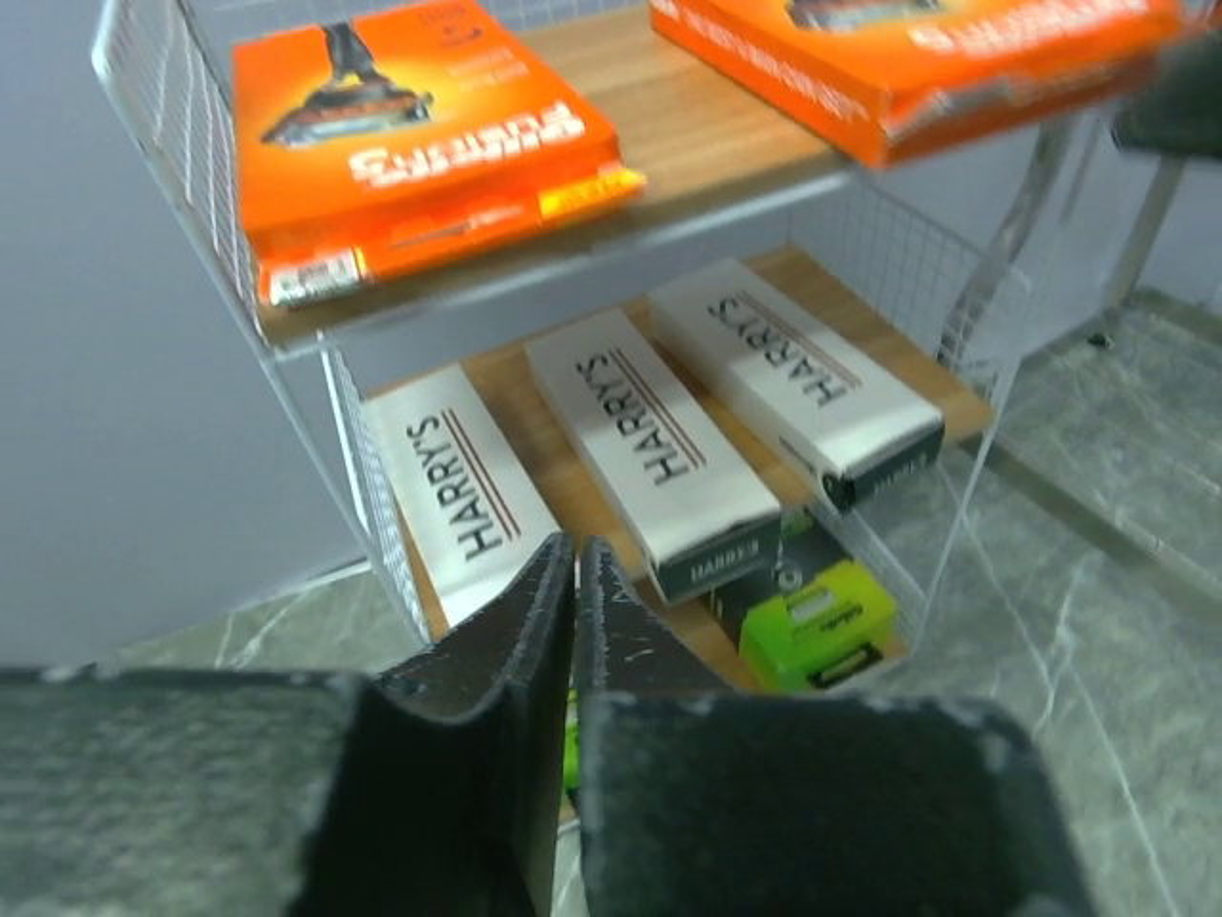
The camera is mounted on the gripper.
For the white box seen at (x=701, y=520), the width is 6 centimeters.
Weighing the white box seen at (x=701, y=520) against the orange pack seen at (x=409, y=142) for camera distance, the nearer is the orange pack.
